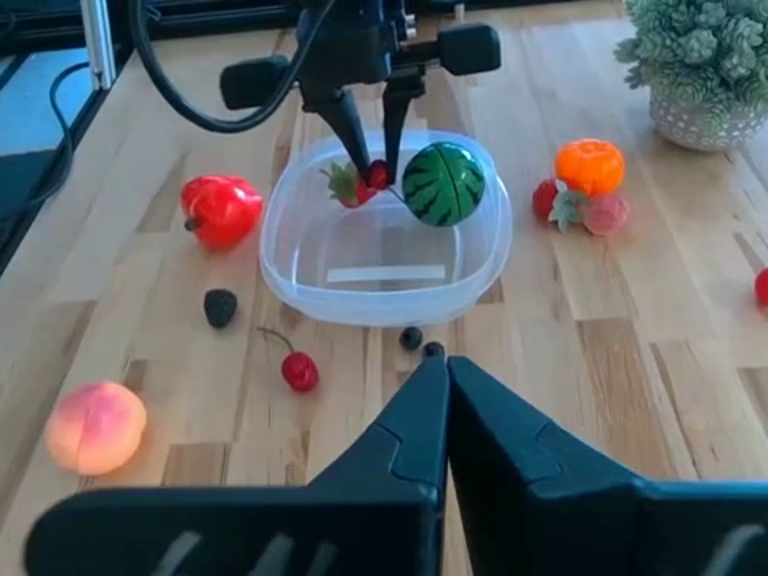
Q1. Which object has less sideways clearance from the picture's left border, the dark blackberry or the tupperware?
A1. The dark blackberry

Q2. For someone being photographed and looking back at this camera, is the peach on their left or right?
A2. Right

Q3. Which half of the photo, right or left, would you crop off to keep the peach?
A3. Right

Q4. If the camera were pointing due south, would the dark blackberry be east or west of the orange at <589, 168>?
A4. East

